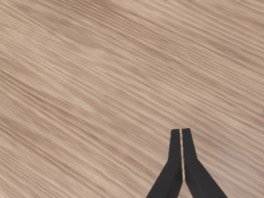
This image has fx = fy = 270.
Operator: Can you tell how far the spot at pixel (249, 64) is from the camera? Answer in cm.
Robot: 19.0 centimeters
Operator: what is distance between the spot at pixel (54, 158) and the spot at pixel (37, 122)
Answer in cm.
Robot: 3.6 centimeters
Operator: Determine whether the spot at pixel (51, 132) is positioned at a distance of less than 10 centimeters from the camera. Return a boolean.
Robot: false
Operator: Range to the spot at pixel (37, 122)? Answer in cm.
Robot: 24.3 centimeters
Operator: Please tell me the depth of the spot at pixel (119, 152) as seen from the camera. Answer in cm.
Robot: 21.1 centimeters
